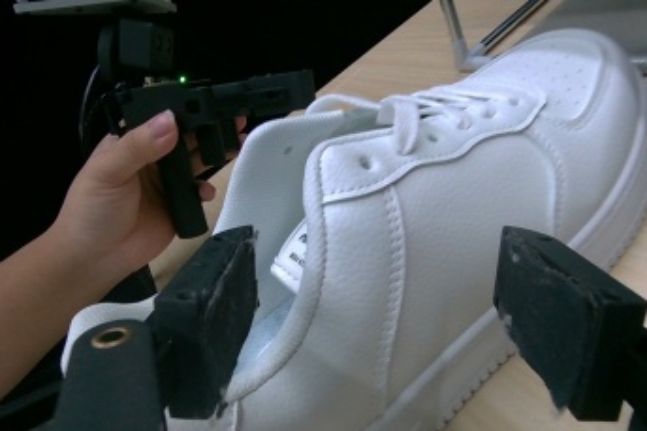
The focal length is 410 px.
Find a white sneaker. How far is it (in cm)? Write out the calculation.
Location: (518, 145)
Endpoints: (361, 100), (451, 415)
Apparent size = sqrt((451 - 361)**2 + (415 - 100)**2) = 328 px
True size ~ 11.9 cm
Depth = focal length * true size / apparent size = 410 * 11.9 / 328 = 14.9 cm
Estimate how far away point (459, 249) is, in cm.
12.4
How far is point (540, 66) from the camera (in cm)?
18.7
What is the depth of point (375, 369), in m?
0.116
